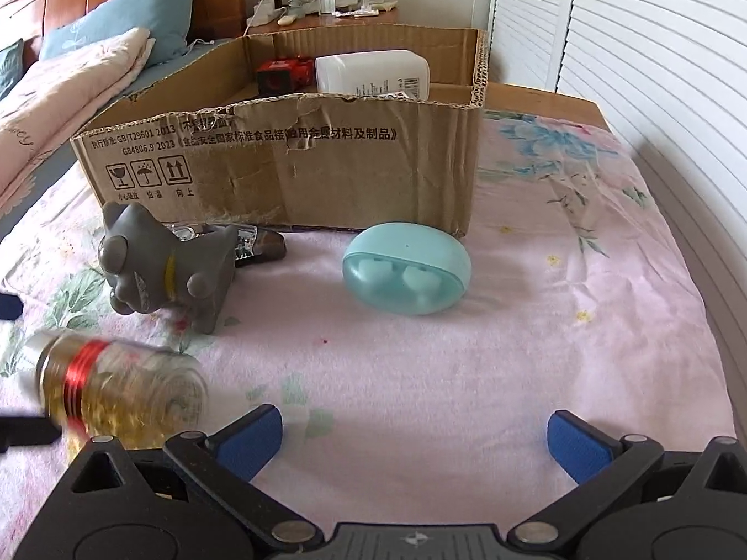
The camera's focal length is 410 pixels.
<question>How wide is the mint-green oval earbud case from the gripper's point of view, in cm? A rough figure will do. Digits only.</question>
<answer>6</answer>
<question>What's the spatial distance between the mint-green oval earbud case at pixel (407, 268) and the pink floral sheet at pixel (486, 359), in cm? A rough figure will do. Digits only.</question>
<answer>5</answer>
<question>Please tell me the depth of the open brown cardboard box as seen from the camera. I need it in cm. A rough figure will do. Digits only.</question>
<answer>19</answer>
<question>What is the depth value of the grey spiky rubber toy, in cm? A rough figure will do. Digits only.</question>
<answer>16</answer>
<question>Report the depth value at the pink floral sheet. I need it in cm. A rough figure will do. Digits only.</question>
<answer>17</answer>
